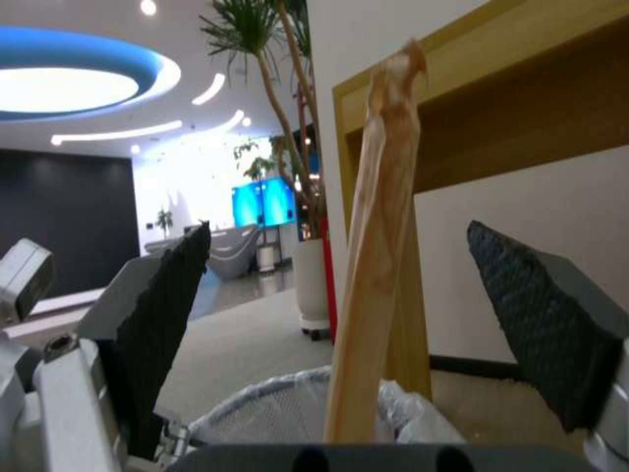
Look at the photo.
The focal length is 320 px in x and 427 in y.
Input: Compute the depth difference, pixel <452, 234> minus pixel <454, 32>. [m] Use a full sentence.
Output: How much farther pixel <452, 234> is than pixel <454, 32> from the camera: 0.614 meters.
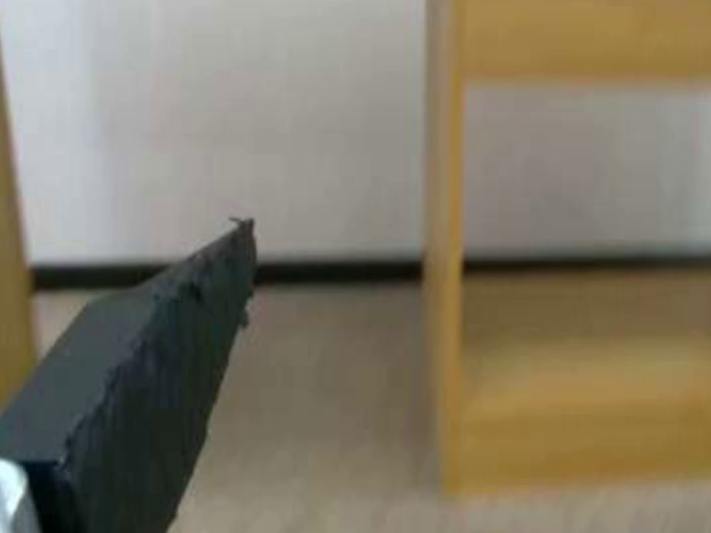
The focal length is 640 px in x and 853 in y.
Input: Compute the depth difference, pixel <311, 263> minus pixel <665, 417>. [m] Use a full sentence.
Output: How much farther pixel <311, 263> is than pixel <665, 417> from the camera: 0.632 meters.
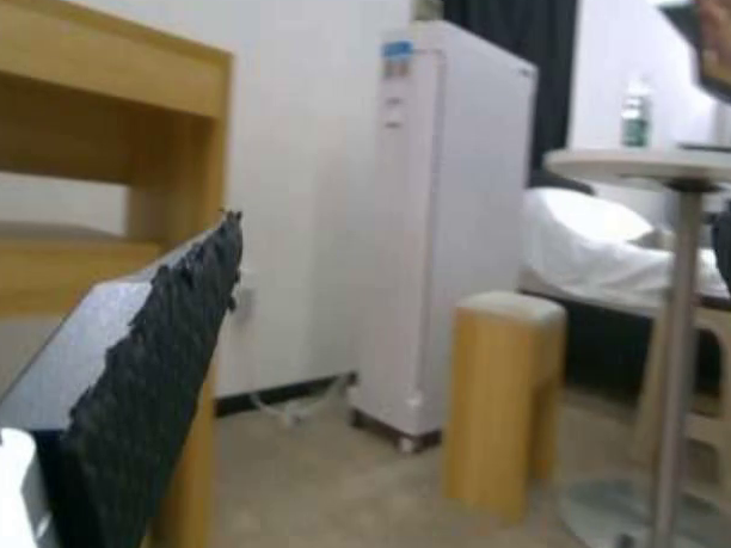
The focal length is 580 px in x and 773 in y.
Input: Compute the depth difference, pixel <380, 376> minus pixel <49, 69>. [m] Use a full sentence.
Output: How much farther pixel <380, 376> is than pixel <49, 69> from the camera: 0.698 meters.
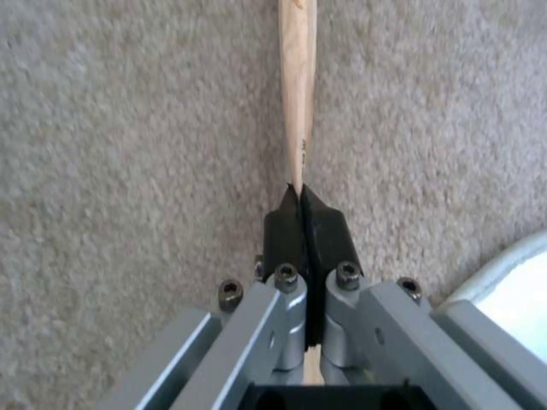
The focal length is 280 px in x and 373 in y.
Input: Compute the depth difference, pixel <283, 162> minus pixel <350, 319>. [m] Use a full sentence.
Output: How much farther pixel <283, 162> is than pixel <350, 319> from the camera: 0.047 meters.
